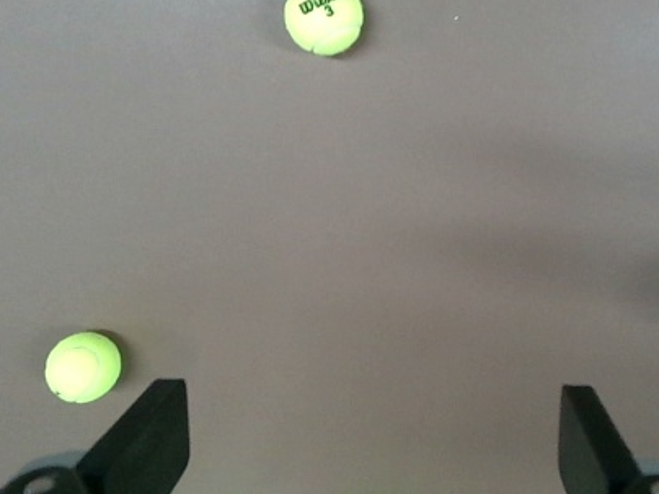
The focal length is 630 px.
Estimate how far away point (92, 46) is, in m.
0.590
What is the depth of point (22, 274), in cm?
63.4
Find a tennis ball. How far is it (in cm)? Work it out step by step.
Pixel: (323, 7)
Opposite edges: (286, 2), (360, 27)
Apparent span = √((360 − 286)² + (27 − 2)²) = 78 px
Physical span ≈ 6.7 cm
Distance from the camera = focal length × physical span ÷ apparent span = 630 × 6.7 ÷ 78 = 54.1 cm
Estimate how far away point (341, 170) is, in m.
0.628
